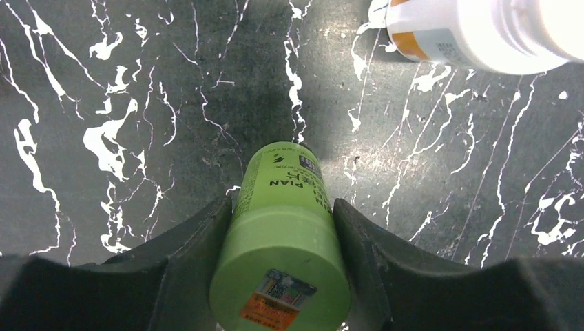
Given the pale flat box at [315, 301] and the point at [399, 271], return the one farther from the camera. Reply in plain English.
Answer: This photo doesn't show any pale flat box.
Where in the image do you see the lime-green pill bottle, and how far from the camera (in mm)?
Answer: [286, 228], 102 millimeters
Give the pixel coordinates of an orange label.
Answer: [411, 45]
